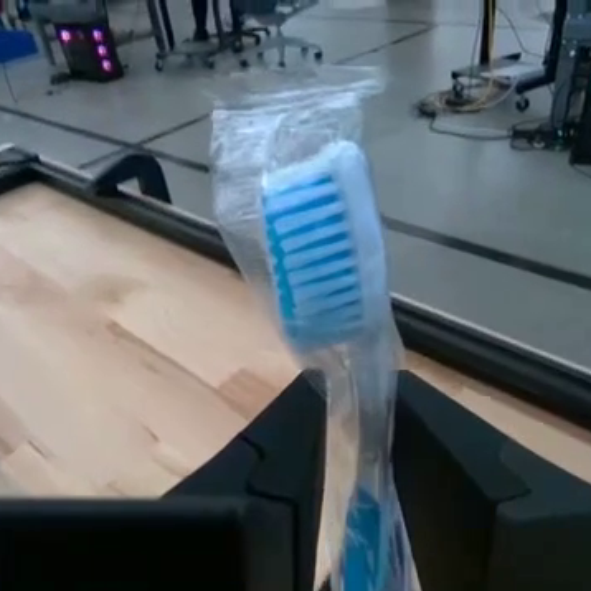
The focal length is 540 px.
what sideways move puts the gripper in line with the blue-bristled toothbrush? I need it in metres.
0.009 m to the left

